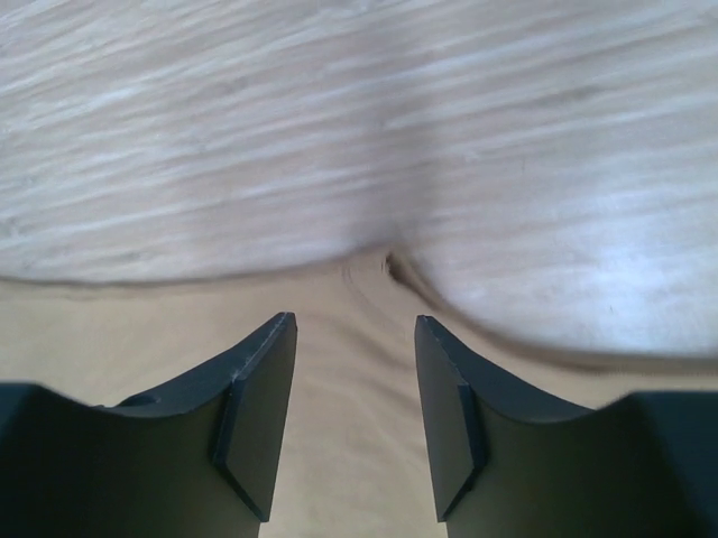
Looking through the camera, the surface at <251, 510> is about 90 mm away.
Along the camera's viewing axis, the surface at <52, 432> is 37 mm out.
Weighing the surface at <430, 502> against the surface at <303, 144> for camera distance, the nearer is the surface at <303, 144>.
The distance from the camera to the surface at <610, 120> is 173 mm.
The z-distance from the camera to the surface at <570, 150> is 179 mm.
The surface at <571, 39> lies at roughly 169 mm from the camera.
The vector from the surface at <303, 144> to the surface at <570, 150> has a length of 117 mm.
